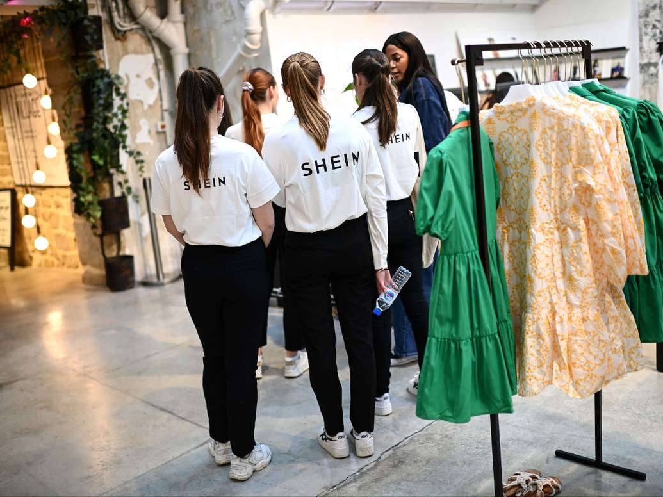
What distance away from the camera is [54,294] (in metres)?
6.78

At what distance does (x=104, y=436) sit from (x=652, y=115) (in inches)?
114

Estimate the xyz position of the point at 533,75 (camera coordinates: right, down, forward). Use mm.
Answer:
(677, -580, 2289)

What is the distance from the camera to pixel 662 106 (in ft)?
28.0

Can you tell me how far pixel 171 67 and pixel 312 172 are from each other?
4.84 m

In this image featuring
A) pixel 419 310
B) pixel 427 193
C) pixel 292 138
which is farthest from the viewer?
pixel 419 310

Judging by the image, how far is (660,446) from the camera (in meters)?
2.78

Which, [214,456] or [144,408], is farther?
[144,408]

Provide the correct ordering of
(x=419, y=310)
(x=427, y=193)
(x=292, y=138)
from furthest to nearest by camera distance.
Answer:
(x=419, y=310) → (x=292, y=138) → (x=427, y=193)

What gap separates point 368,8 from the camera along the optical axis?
7.14 m

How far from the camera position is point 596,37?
9.52 m

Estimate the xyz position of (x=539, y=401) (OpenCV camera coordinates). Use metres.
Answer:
(1.01, 0.74, 3.32)

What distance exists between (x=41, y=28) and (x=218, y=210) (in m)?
5.14

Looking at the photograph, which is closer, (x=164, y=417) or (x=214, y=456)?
(x=214, y=456)

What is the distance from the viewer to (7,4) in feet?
19.6

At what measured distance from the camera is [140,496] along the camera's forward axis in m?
2.86

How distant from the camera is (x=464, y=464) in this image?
281cm

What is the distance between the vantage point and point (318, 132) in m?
2.62

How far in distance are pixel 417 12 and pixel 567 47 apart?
19.4 ft

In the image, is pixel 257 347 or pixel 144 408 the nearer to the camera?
pixel 257 347

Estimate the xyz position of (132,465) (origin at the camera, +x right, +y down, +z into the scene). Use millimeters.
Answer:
(-916, 1004, 3143)

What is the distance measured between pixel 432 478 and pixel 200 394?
1.65 metres

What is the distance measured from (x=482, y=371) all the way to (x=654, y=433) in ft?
4.06
